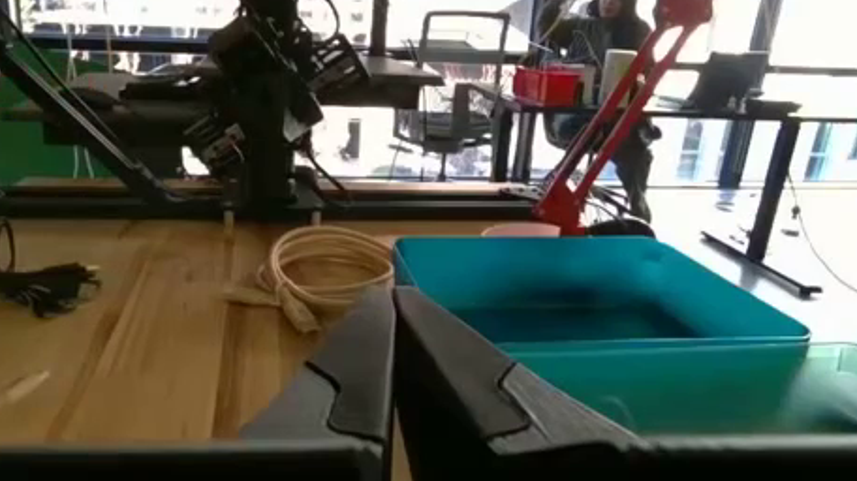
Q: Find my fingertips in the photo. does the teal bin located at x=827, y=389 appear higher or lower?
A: lower
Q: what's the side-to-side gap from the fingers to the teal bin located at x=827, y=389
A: right 31.3 centimetres
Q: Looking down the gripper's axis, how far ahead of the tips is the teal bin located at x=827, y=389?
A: 23.8 centimetres
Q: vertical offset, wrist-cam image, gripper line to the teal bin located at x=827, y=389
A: down 20.2 centimetres
